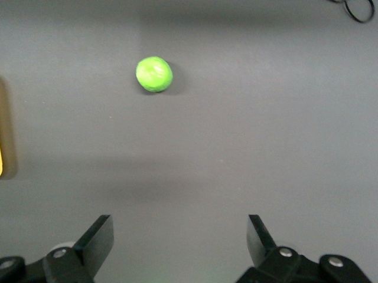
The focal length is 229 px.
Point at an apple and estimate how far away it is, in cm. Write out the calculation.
Position in the image: (154, 74)
Opposite edges: (146, 57), (162, 91)
Span in the image = √((162 - 146)² + (91 - 57)²) = 38 px
Actual span ≈ 7.5 cm
Depth = focal length · actual span / span in the image = 229 · 7.5 / 38 = 45.2 cm
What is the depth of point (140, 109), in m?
0.541
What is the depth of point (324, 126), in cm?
54.5
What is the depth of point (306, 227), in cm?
60.0
